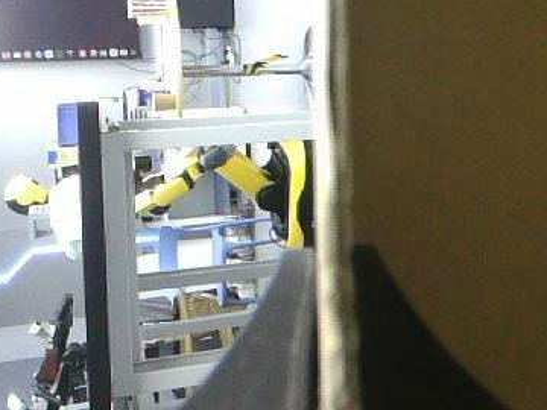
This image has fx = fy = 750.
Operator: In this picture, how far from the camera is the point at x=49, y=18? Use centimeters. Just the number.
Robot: 633.4
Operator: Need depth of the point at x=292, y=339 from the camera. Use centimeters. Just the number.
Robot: 9.1
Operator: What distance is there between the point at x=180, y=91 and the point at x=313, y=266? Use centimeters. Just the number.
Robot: 393.4
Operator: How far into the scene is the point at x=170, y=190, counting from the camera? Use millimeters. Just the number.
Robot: 4210
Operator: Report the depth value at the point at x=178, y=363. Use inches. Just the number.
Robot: 80.0
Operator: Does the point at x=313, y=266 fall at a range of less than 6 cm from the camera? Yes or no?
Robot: No
